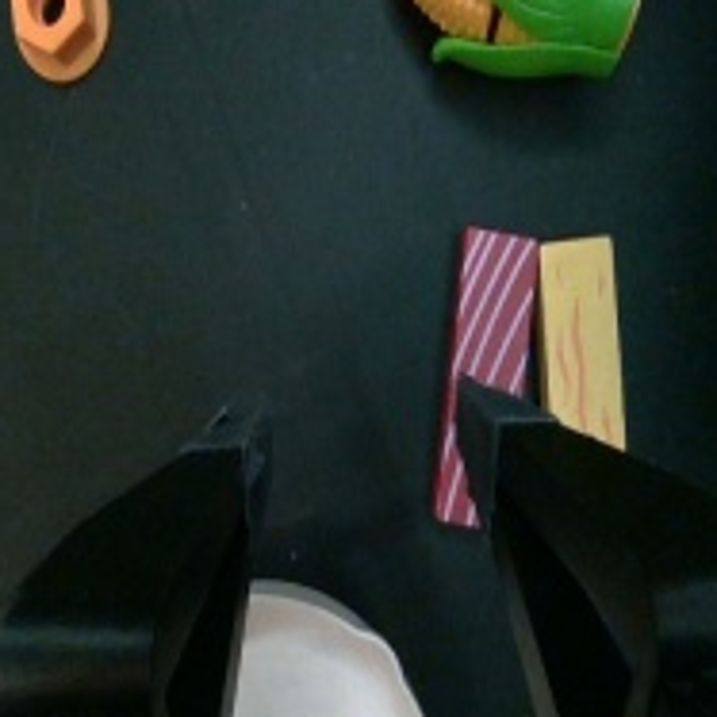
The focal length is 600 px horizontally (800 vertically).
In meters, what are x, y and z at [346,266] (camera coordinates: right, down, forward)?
(-0.004, -0.024, 0.206)

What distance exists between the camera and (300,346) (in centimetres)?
20.7

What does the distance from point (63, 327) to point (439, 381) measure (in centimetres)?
13.0

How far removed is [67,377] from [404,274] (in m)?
0.119

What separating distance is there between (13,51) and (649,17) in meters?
0.221

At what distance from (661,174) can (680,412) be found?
0.204ft

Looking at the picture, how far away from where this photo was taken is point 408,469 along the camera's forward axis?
0.208 meters

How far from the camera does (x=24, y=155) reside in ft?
0.660

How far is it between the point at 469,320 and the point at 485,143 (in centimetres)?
4.7

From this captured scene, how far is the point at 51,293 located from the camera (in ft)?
0.667

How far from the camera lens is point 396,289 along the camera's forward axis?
20.7 centimetres

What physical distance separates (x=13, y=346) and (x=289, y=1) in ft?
0.429

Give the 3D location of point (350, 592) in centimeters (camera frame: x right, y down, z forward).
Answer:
(-0.3, 6.0, 20.7)

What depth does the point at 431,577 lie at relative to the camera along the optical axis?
0.209m

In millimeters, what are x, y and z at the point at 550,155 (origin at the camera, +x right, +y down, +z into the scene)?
(66, -53, 208)

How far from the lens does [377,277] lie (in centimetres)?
20.6

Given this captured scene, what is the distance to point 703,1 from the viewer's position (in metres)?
0.211

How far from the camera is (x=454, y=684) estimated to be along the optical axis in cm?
20.9
